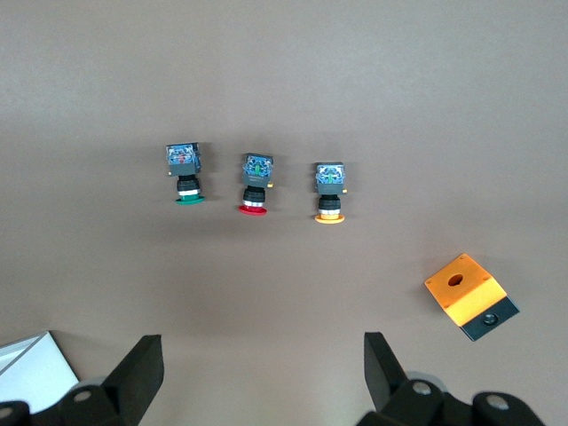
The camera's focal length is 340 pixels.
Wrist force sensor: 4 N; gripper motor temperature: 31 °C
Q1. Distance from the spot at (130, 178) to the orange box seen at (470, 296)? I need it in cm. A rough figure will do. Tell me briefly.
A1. Close to 47 centimetres.

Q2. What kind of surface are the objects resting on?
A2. They are on a plain, smooth grey-beige surface.

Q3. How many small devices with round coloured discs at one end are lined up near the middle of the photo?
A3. There are three of them.

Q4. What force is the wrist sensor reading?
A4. The wrist force sensor reads 4 N.

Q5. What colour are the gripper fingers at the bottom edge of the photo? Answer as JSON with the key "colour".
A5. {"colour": "black"}

